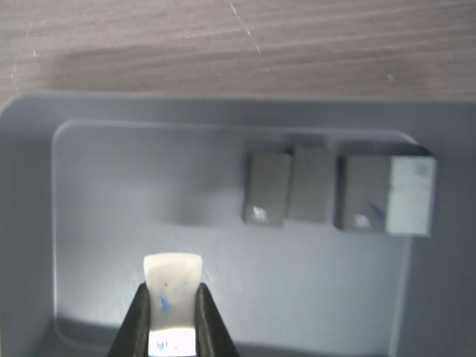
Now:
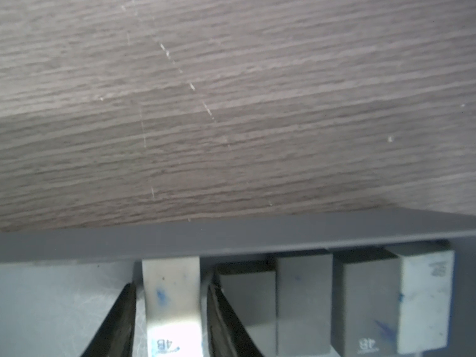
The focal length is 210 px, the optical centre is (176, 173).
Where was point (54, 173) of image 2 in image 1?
[152, 83]
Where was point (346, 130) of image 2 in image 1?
[356, 68]
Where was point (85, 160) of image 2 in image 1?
[172, 76]
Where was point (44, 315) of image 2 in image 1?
[130, 181]
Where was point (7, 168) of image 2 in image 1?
[123, 78]
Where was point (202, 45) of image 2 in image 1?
[258, 5]
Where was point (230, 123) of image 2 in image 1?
[271, 58]
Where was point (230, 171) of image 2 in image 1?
[269, 92]
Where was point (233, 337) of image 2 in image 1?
on the gripper
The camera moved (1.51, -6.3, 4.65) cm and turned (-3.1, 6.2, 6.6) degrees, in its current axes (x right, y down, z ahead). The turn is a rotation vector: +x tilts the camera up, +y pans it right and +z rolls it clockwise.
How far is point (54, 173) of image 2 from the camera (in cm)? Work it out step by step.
In image 1: (152, 83)
Lens distortion: small, but non-square pixels can throw off triangulation
Estimated depth ≈ 9.4 cm
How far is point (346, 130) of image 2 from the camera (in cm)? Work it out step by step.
In image 1: (356, 68)
Lens distortion: small, but non-square pixels can throw off triangulation
Estimated depth ≈ 9.3 cm
